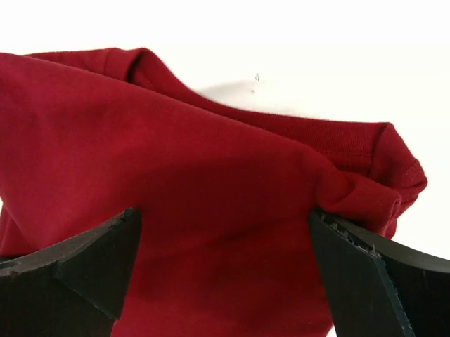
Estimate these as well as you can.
forward end effector travel left to the red t-shirt located at (105,135) (mm): 41
the red t-shirt located at (105,135) left/right of gripper: left
